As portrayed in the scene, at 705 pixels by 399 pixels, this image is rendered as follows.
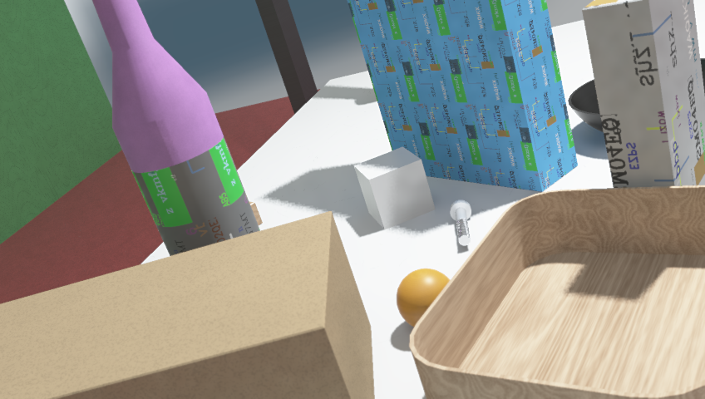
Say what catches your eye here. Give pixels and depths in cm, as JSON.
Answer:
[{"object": "bolt", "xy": [461, 216], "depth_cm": 61.1}, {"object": "block", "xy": [395, 187], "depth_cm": 65.8}]

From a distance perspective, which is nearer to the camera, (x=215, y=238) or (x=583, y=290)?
(x=583, y=290)

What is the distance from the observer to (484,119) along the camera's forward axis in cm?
65.3

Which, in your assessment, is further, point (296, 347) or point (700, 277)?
point (700, 277)

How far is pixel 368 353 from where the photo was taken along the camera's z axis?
46.9cm

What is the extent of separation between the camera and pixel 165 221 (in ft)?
1.771

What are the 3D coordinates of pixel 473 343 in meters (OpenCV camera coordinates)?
(0.079, 0.094, 0.458)

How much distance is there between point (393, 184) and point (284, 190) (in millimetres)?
235

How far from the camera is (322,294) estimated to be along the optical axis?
377mm

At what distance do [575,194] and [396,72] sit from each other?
27.5 centimetres

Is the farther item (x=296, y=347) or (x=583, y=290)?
(x=583, y=290)

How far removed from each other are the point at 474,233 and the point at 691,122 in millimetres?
194

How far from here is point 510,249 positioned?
506 millimetres

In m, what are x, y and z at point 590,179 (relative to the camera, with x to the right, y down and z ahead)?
(0.216, -0.018, 0.634)

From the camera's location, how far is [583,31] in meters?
1.132

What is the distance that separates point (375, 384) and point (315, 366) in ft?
0.367

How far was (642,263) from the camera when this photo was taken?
485 millimetres

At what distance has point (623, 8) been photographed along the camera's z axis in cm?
43.3
